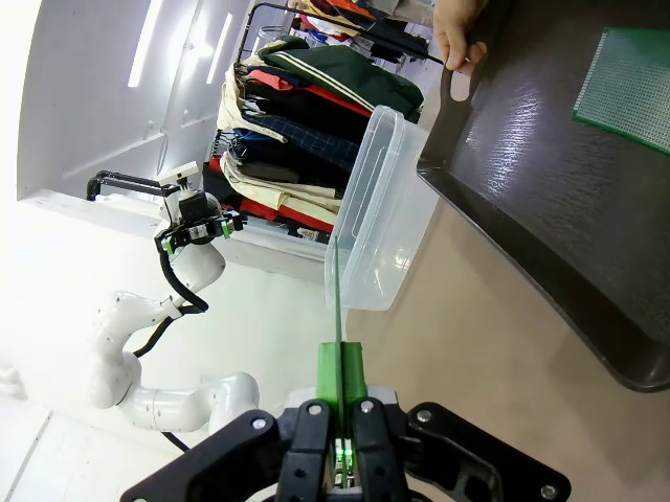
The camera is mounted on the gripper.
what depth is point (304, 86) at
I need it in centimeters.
149.2 centimeters
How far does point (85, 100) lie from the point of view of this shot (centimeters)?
198.5 centimeters
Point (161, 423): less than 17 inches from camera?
no
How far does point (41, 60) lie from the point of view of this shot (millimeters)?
1347 millimeters
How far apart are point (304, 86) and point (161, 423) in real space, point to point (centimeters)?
136.9 centimeters
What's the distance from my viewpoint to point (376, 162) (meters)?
0.643 meters
